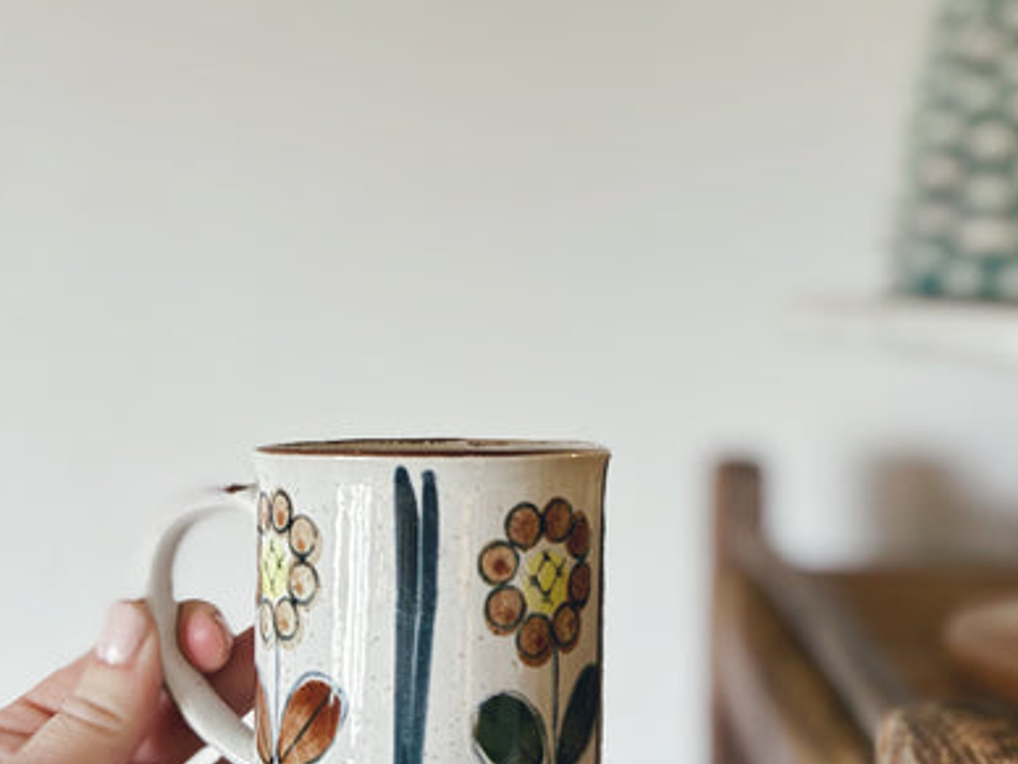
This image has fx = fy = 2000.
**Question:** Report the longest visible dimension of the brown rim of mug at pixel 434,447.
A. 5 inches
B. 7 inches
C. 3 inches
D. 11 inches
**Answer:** C

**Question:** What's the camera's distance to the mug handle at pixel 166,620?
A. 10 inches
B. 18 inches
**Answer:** B

